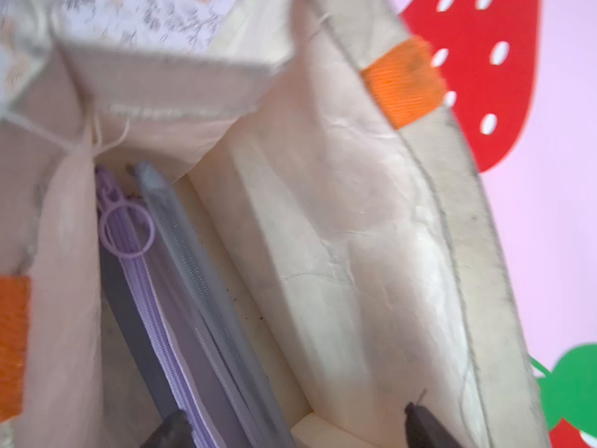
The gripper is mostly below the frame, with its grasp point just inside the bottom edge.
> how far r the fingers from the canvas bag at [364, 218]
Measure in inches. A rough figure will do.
Estimated at 7 inches.
